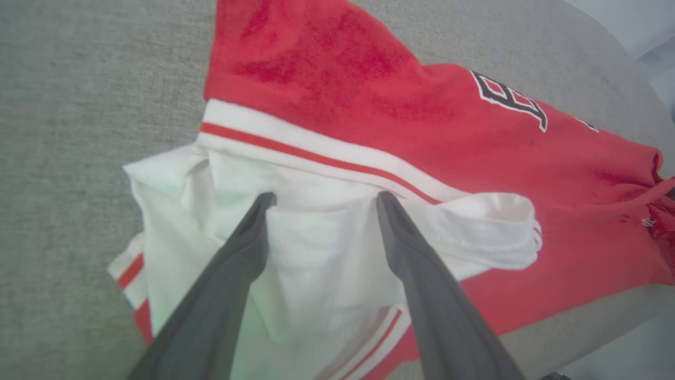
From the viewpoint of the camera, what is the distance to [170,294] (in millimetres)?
87

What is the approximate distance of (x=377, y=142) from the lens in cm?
13.5

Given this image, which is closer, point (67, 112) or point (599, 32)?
point (67, 112)

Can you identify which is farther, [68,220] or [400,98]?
[400,98]

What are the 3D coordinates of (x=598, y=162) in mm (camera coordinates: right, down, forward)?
(218, -14, 206)

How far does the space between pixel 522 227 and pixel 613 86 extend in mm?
323

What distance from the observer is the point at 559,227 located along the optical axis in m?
0.177

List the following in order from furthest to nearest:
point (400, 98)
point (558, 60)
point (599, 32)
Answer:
point (599, 32) → point (558, 60) → point (400, 98)

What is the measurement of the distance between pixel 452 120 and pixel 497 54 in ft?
0.370

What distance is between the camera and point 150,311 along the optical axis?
8.7cm

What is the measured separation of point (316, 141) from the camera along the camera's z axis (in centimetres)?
12.1

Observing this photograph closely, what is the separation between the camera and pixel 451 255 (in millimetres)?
119

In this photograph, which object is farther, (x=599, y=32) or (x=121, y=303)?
(x=599, y=32)

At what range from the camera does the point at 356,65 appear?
13.3cm

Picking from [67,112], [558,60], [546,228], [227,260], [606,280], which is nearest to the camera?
[227,260]

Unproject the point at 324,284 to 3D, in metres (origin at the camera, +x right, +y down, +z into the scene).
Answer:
(-0.005, 0.042, 0.103)

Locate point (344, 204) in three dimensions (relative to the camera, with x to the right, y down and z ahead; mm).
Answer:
(4, 11, 116)

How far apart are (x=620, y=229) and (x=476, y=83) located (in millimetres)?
190

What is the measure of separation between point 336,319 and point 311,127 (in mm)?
84

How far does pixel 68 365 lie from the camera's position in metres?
0.077

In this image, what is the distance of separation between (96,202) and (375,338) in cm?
12.2

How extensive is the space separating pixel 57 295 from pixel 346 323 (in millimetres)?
103

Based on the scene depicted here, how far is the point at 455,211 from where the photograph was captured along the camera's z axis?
0.117 metres
